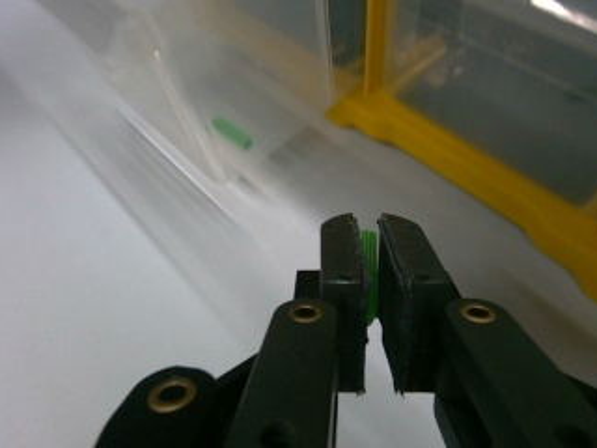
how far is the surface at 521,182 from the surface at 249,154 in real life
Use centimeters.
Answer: It's about 11.6cm.
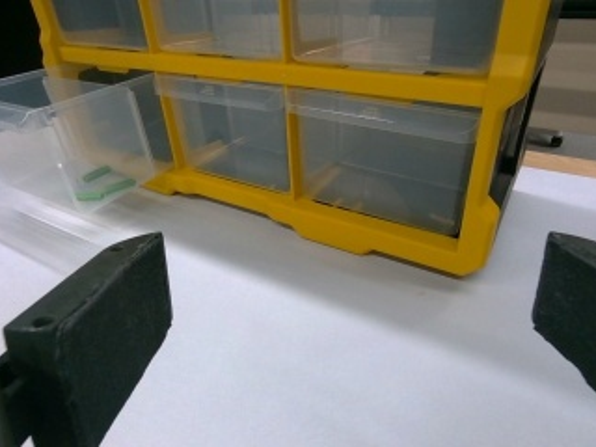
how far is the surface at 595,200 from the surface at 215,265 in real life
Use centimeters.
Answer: It's about 30.7cm.
